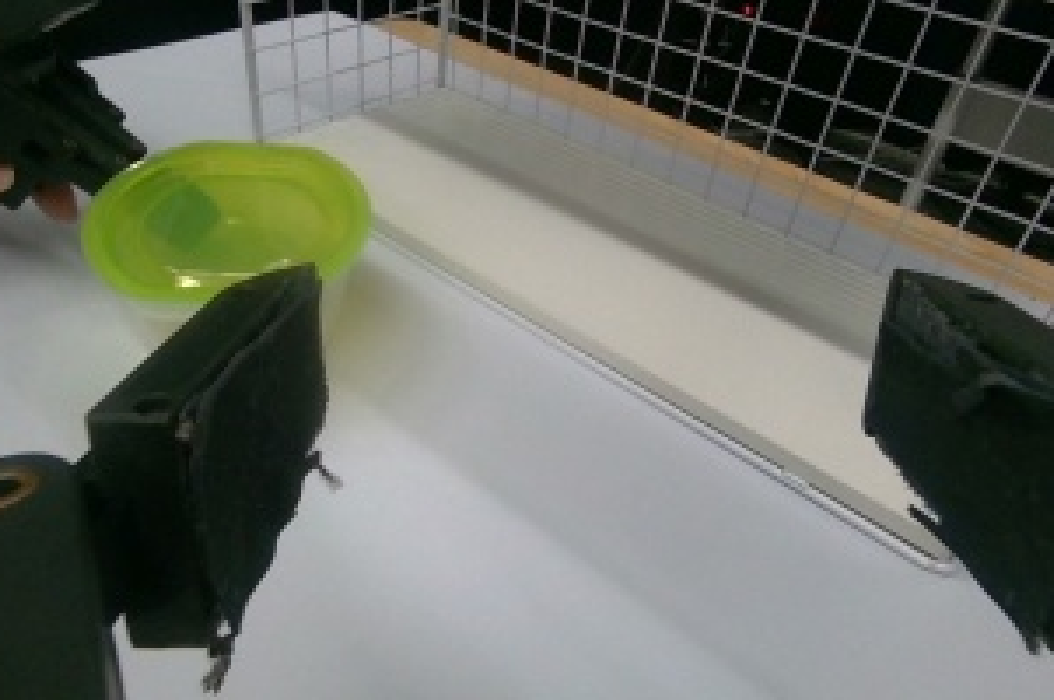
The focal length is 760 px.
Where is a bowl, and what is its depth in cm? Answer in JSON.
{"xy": [225, 218], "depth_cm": 32.7}
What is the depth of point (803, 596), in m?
0.26
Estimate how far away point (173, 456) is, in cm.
6.3
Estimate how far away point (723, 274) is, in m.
0.39
